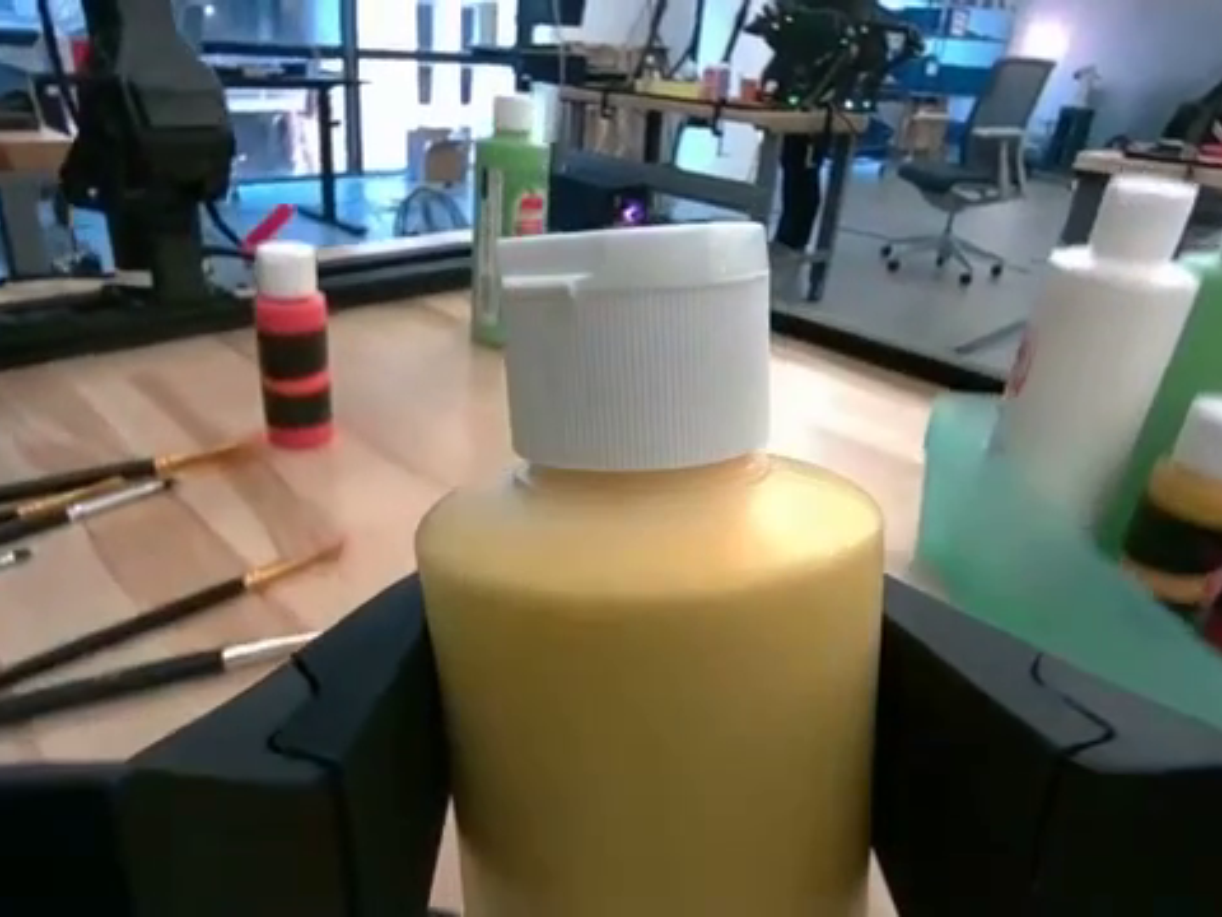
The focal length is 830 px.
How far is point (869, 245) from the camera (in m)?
4.835
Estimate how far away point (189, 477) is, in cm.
38.7
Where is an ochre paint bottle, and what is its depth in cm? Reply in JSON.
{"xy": [1202, 500], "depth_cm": 27.5}
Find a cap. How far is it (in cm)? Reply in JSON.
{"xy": [637, 304], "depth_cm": 7.3}
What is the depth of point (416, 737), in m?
0.078
